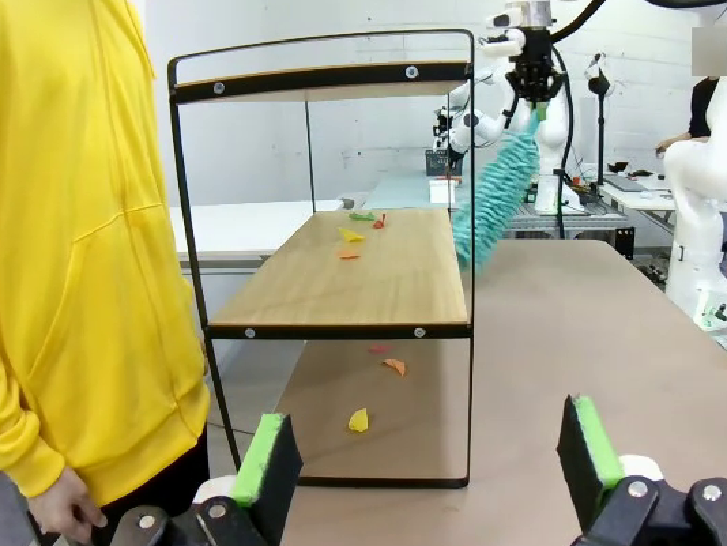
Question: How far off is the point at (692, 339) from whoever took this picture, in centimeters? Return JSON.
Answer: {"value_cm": 58.4}

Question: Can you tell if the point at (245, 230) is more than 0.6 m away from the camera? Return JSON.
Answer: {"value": true}

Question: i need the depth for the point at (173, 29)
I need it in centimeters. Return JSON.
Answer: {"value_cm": 192.2}

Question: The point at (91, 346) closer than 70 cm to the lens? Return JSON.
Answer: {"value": true}

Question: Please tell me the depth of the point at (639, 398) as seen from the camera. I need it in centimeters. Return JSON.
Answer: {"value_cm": 47.5}

